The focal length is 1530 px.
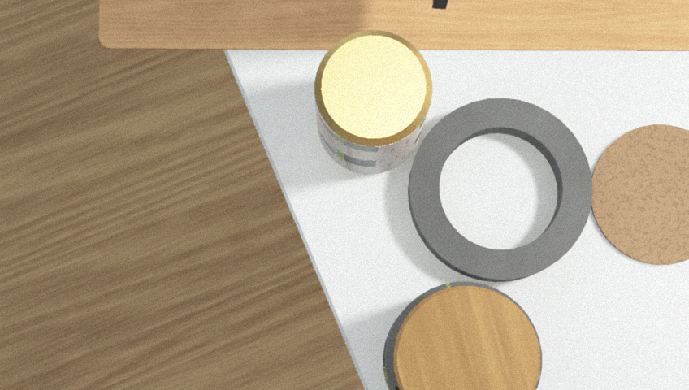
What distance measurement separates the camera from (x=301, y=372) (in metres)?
1.793

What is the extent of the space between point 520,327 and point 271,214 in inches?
38.57

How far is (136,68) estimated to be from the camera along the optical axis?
183.7 cm

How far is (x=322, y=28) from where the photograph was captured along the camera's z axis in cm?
97.2

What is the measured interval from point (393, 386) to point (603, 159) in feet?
0.686

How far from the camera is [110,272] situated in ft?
5.928

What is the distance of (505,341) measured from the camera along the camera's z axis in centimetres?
85.4

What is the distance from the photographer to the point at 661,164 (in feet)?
3.152

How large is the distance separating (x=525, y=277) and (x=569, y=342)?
0.050 metres

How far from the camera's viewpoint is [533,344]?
2.802 ft

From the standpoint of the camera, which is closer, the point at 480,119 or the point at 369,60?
the point at 369,60

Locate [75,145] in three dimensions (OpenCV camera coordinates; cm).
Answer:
(-32.1, -5.9, 182.5)

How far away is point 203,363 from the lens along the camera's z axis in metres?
1.794

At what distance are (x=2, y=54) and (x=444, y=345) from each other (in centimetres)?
112.0

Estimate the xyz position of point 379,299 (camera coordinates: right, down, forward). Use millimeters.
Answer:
(22, 65, 954)

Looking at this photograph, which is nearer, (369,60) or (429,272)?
(369,60)

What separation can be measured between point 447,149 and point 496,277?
0.276 ft

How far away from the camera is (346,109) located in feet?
2.771

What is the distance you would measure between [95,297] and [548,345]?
951 millimetres

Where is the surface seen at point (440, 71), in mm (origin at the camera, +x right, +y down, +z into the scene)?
(61, -78, 972)
